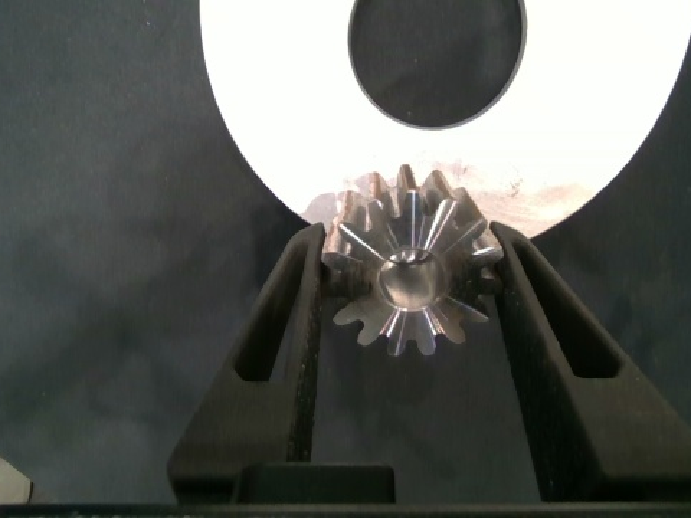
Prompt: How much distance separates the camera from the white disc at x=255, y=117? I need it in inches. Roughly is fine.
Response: It's roughly 6in from the lens.

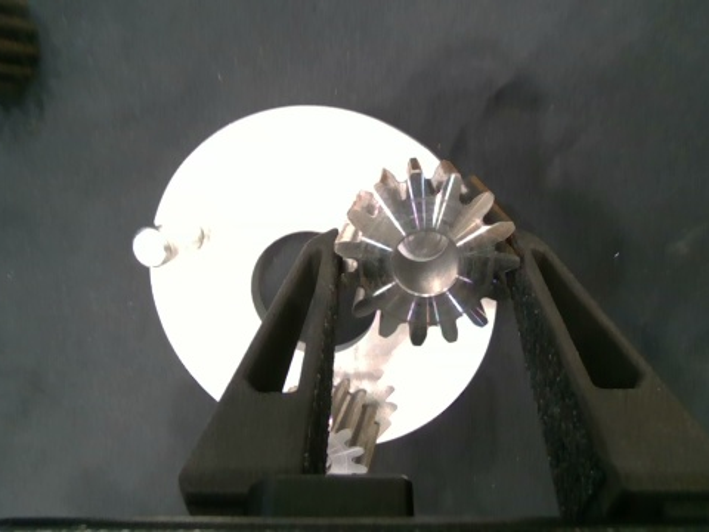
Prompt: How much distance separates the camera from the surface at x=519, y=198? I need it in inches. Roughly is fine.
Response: It's roughly 6in from the lens.

